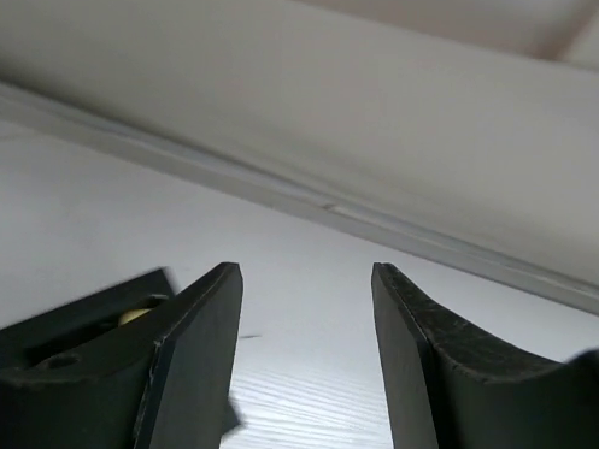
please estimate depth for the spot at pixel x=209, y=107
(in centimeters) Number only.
45.3
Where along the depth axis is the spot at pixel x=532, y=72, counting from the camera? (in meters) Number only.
0.353
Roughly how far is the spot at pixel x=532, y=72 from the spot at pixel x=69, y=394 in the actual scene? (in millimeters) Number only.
389
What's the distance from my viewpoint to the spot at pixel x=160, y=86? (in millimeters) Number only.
440
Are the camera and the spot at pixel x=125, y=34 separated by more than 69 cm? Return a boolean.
False
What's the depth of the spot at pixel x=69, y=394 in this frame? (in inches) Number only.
2.0
